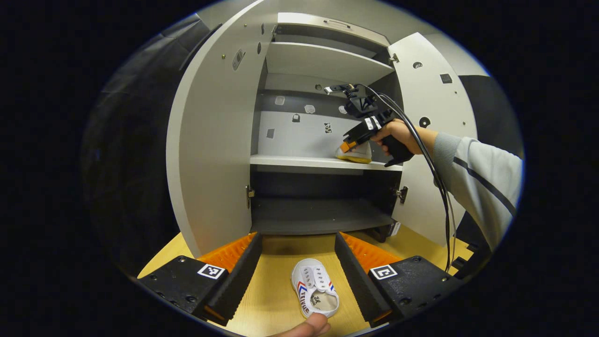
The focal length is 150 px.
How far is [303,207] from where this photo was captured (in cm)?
48.1

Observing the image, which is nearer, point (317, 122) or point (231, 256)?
point (231, 256)

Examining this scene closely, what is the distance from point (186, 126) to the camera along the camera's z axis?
0.080 m

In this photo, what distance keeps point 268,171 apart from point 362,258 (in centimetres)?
51.2

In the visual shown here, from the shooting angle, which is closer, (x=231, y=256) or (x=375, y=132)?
(x=231, y=256)

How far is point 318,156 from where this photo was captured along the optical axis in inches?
24.26

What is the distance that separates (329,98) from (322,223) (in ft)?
1.846

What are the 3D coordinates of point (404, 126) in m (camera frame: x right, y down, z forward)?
(0.203, -0.095, 0.224)

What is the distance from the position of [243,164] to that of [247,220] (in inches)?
5.61

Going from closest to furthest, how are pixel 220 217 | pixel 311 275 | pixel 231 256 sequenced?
pixel 231 256, pixel 220 217, pixel 311 275

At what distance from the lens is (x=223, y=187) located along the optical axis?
169 mm

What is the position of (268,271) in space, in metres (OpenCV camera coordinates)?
(-0.078, 0.295, 0.292)

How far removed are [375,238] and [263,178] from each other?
504 mm

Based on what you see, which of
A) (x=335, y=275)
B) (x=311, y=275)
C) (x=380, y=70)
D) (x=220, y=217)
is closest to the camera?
(x=220, y=217)

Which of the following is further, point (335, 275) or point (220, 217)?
point (335, 275)

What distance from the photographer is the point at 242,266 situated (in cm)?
8.1

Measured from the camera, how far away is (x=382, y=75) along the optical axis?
430mm

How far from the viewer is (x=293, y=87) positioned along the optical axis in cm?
55.4

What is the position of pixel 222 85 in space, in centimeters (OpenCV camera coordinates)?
(-8.2, -10.2, 12.1)

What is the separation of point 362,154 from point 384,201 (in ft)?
0.766

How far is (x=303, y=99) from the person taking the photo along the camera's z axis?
568 mm

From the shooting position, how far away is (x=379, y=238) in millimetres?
429

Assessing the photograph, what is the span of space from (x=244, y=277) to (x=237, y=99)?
238 millimetres
